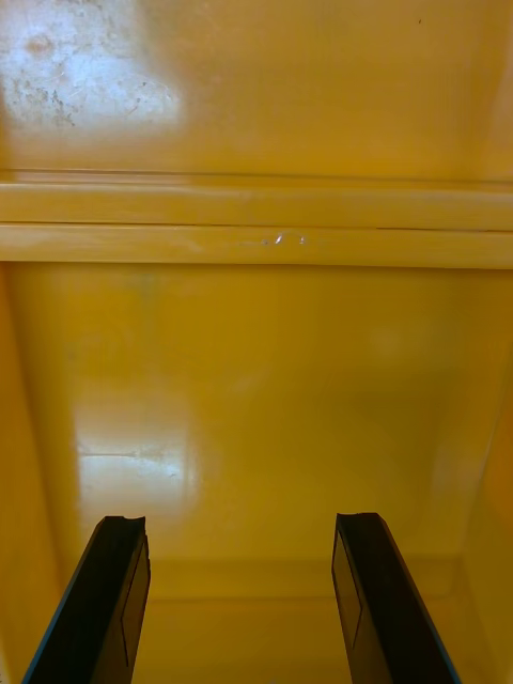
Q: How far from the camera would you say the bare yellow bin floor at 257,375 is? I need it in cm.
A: Looks like 25.8 cm.
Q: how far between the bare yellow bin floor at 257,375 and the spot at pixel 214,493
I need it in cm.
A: Close to 9.3 cm.
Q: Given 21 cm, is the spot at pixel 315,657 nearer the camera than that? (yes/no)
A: No
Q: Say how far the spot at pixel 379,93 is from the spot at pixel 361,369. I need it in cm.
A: That's roughly 15.1 cm.
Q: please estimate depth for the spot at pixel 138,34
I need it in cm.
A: 19.7 cm or so.
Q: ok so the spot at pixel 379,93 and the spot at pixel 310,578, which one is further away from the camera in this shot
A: Probably the spot at pixel 310,578.
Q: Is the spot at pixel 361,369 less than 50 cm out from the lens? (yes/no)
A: Yes
